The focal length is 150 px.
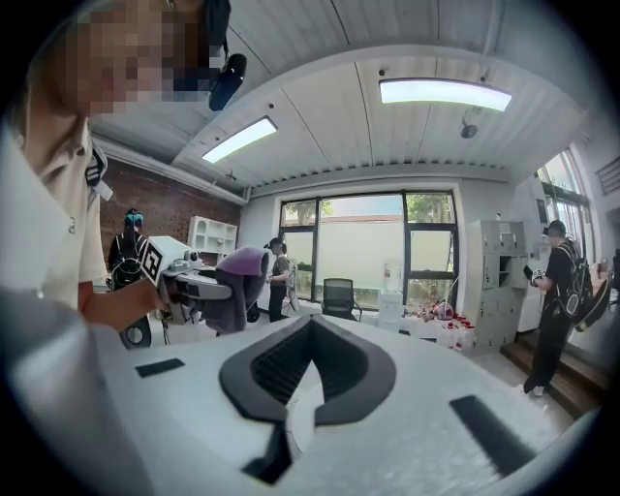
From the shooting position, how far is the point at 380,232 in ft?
8.511

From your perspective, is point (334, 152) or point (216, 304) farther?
point (334, 152)

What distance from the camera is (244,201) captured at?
130.03 inches

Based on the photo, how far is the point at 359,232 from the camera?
2.754 meters

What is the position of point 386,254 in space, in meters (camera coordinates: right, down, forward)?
(1.364, 0.206, 2.506)

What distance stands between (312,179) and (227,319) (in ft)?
9.600

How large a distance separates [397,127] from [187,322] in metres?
4.388

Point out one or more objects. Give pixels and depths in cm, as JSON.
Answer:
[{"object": "cloth", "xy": [234, 276], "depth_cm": 20.8}]

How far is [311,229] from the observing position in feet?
10.227

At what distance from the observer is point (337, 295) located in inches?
87.61

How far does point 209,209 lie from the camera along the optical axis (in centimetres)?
285.8

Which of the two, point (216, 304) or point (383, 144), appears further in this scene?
point (383, 144)

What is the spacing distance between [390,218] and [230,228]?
3.452m

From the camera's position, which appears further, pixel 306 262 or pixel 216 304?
pixel 306 262

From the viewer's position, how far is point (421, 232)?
7.356 ft

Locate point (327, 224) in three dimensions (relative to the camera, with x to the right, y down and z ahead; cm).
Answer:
(33.5, -40.1, 304.0)

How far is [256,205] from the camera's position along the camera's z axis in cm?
347.2

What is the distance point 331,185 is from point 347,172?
38.4cm
